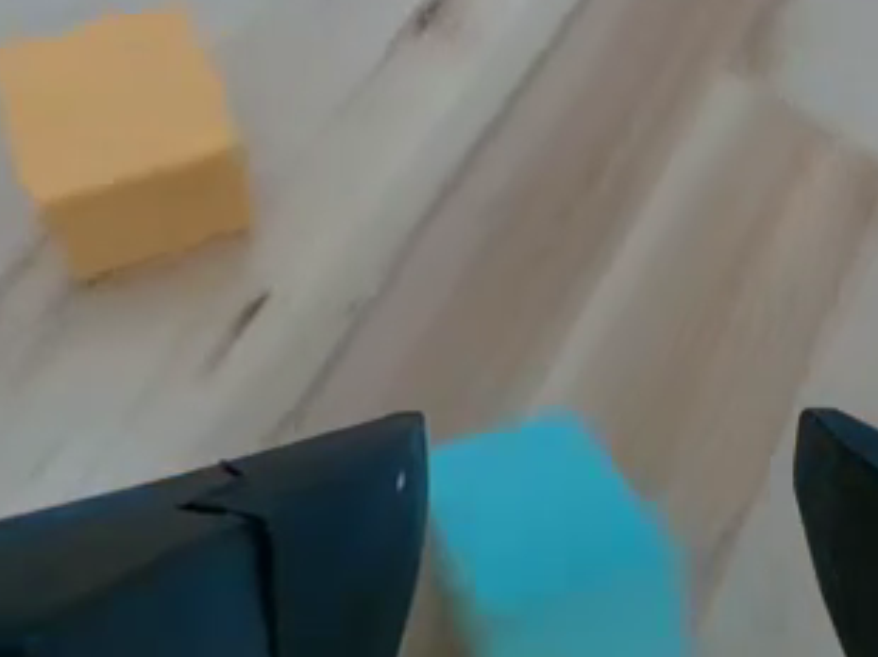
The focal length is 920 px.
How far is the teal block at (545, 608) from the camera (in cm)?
13.3
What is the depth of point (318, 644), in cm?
7.0
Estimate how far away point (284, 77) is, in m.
0.180
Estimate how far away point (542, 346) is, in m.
0.170
